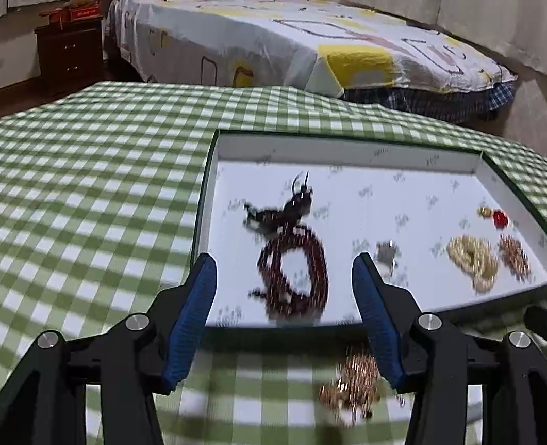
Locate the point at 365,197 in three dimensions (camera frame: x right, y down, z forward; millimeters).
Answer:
(89, -23, 299)

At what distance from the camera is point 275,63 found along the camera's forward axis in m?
0.59

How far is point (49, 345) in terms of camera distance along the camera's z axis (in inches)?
2.38

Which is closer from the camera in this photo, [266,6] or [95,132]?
[95,132]

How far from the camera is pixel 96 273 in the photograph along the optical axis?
202mm

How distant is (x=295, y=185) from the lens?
0.30 meters

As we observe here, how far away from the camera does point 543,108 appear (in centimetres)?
114.0

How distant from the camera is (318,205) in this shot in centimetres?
28.3

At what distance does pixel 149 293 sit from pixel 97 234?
0.244 feet

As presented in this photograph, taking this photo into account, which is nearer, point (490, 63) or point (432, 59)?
point (432, 59)

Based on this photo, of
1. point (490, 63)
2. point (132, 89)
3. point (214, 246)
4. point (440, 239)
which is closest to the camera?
point (214, 246)

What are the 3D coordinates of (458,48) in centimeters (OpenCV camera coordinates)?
(85.6, -77.8, 112.1)

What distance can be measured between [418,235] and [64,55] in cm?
214.2

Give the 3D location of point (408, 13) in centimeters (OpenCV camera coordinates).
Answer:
(81.1, -122.8, 147.1)

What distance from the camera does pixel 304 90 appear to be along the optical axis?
1.811 feet

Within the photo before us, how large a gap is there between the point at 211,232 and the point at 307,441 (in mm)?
165

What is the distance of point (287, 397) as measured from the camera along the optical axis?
0.16 meters

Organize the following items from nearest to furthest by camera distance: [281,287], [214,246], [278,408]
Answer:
[278,408] < [281,287] < [214,246]

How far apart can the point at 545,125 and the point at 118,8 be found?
8.671 feet

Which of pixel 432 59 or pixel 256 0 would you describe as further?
pixel 256 0

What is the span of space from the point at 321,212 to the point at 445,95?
847 mm

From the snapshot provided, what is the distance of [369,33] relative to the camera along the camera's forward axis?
83.4 cm

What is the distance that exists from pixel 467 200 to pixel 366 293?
11.32 inches
